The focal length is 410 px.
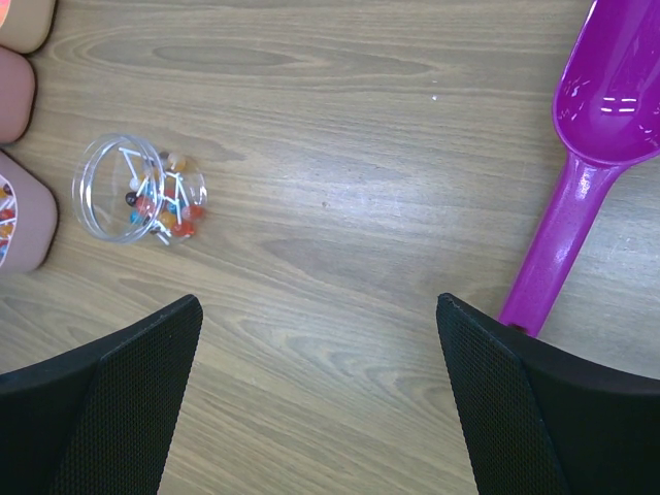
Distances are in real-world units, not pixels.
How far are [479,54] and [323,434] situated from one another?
27.9cm

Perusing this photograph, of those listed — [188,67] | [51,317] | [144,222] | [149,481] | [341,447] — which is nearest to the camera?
[149,481]

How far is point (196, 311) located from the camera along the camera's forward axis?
0.474 feet

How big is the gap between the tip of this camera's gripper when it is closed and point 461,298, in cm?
13.8

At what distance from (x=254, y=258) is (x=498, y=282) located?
18.0cm

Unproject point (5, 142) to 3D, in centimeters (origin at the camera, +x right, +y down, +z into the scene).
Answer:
(-38.3, -12.5, 46.8)

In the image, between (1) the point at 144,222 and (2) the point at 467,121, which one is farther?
(1) the point at 144,222

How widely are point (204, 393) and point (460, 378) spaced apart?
27.3cm

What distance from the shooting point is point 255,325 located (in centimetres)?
31.9

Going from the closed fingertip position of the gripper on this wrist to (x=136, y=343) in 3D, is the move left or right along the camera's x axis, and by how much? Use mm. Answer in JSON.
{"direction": "left", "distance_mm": 43}

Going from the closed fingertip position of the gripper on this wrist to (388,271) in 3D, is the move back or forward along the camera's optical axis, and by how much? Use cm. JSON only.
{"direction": "forward", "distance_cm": 12.7}

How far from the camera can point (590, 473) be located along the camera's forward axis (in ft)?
0.209

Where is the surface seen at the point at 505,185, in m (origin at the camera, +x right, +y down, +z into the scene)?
(0.106, -0.039, 0.246)

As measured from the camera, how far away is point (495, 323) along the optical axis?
0.111 m

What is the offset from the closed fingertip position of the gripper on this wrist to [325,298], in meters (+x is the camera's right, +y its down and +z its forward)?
(0.001, 0.016, 0.145)

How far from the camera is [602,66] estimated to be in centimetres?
20.5

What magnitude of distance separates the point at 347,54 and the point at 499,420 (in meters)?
0.270

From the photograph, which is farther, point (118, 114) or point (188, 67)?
point (118, 114)

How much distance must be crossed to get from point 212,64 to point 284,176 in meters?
0.125

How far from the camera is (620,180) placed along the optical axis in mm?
222

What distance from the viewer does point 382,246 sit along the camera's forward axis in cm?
27.8

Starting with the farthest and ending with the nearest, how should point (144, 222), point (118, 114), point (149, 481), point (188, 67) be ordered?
point (118, 114), point (188, 67), point (144, 222), point (149, 481)

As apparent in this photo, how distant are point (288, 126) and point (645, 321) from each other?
0.855ft

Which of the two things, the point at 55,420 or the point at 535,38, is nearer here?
the point at 55,420

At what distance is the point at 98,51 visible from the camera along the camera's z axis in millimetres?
405

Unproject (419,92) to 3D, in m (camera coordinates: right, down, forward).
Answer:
(0.058, -0.105, 0.269)

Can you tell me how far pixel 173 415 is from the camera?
4.84 inches
